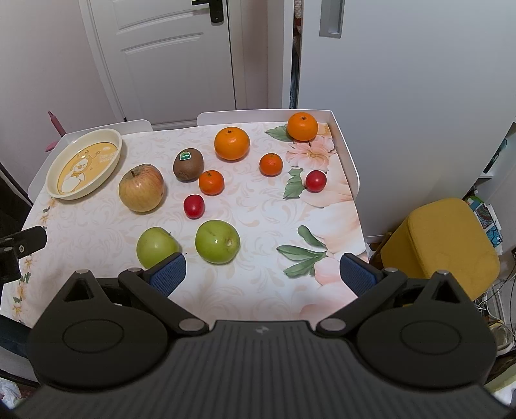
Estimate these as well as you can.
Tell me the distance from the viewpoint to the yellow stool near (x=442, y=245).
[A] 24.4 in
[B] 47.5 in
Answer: [A]
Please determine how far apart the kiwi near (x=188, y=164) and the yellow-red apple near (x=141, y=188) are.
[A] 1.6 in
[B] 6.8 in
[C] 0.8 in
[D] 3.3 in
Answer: [D]
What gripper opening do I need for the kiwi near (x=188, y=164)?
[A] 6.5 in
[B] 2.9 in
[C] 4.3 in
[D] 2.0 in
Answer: [D]
